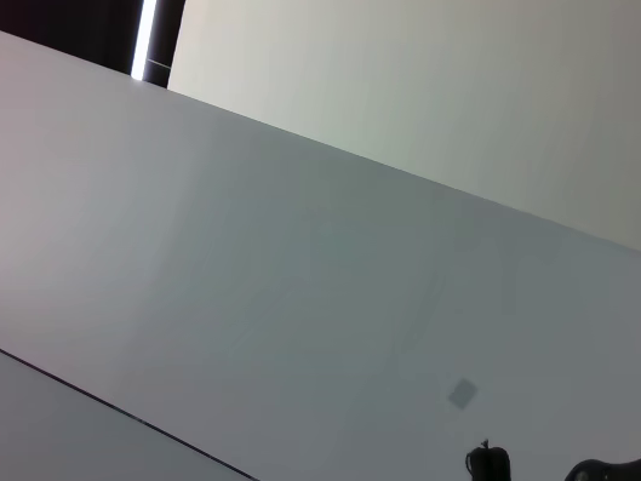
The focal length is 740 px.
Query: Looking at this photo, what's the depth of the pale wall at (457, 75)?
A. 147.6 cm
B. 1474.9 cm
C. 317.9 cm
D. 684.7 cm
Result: A.
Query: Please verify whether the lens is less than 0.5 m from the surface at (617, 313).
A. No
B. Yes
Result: A.
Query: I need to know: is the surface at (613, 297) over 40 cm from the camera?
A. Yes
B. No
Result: A.
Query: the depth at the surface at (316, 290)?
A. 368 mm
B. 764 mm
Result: B.
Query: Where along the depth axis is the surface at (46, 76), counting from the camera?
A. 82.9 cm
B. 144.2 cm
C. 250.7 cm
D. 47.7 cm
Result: A.
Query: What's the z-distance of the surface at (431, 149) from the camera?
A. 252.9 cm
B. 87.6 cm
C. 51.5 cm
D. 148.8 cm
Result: D.
